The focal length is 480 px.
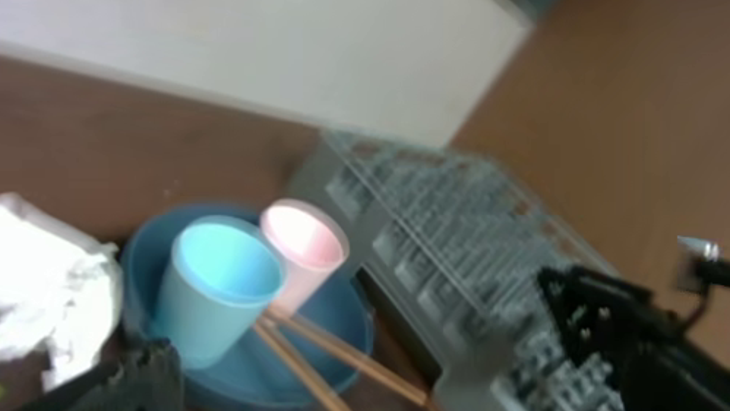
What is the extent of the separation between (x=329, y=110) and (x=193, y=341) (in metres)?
0.602

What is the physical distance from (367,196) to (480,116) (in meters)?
0.664

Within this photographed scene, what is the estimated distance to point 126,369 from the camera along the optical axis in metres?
0.085

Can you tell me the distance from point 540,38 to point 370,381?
888 millimetres

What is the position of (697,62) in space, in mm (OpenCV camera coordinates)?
(617, -267, 828)

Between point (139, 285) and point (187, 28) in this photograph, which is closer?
point (139, 285)

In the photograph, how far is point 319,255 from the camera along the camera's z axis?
1.380 feet

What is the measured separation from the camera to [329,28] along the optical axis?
74.5 centimetres

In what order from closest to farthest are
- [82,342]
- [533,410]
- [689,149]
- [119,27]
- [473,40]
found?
[82,342]
[533,410]
[119,27]
[689,149]
[473,40]

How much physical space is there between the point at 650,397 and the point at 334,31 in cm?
74.8

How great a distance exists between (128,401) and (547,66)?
3.560ft

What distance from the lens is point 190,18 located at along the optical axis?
2.021 feet

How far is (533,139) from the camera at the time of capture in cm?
102.3

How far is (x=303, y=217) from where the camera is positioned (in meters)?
0.433

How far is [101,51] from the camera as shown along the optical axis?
1.917 feet

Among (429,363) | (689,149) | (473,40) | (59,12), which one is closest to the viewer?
(429,363)

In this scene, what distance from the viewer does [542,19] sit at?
103.1 cm

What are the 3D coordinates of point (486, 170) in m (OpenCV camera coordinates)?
(0.237, -0.068, 0.909)

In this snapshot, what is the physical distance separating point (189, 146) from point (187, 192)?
94 millimetres

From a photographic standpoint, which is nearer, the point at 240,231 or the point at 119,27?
the point at 240,231

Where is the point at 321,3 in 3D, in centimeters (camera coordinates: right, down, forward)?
(-6.4, -30.1, 70.7)

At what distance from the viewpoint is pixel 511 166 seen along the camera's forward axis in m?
1.052

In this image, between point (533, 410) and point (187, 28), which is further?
point (187, 28)
